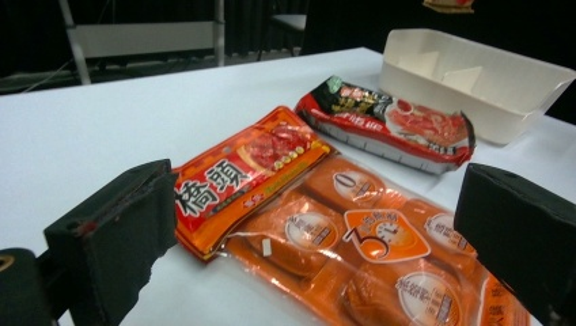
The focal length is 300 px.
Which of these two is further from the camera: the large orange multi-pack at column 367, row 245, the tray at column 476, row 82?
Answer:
The tray.
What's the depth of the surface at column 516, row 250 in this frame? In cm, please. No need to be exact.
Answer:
7 centimeters.
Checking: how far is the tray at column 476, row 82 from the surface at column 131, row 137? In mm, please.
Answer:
521 millimeters.
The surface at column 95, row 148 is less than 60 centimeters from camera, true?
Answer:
Yes.
